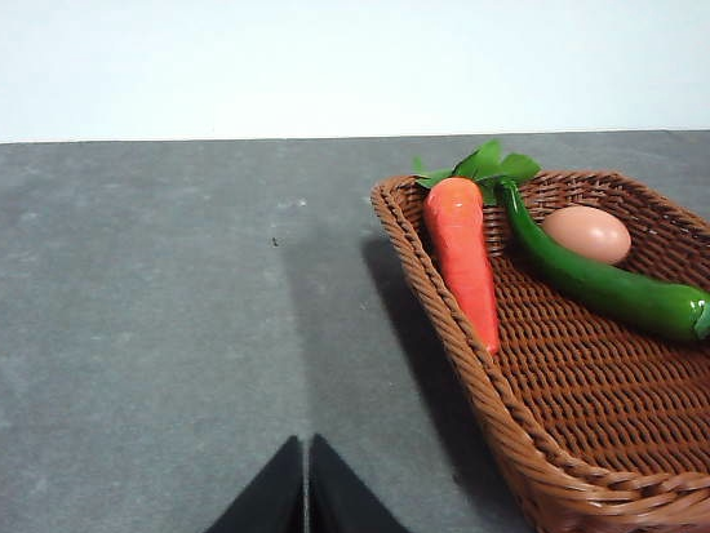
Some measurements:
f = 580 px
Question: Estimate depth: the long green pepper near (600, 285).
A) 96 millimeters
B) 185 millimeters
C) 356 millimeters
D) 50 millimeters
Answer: C

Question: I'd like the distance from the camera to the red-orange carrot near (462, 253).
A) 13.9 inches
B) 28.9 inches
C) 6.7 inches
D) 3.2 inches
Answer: A

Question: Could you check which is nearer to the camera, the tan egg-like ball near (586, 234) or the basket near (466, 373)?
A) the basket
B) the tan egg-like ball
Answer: A

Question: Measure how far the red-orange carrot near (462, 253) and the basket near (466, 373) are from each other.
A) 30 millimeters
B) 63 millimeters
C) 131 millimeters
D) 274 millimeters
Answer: C

